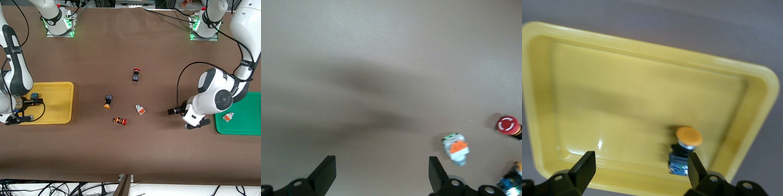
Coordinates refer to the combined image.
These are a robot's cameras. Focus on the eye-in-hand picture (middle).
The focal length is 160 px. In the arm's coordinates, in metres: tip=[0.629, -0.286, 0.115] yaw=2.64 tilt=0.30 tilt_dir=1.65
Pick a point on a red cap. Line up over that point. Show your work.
Red cap: at (506, 125)
Going straight down, the gripper lands at: (375, 112)
Gap right in the picture: about 0.257 m
Gap up in the picture: about -0.043 m
Picture right, in the arm's axes = (cos(yaw), sin(yaw)) = (cos(2.64), sin(2.64)) = (-0.877, 0.481)
Picture up, in the arm's axes = (-sin(yaw), cos(yaw)) = (-0.481, -0.877)
Move = gap right * picture right + gap up * picture up = 0.257 * (-0.877, 0.481) + (-0.043) * (-0.481, -0.877) = (-0.205, 0.161) m
New position = tip + move = (0.629, -0.286) + (-0.205, 0.161) = (0.424, -0.125) m
Distance to move = sqrt((-0.205)^2 + 0.161^2) = 0.261 m
Lined up before moving (within 0.02 m)? 0.261 >= 0.02, so no
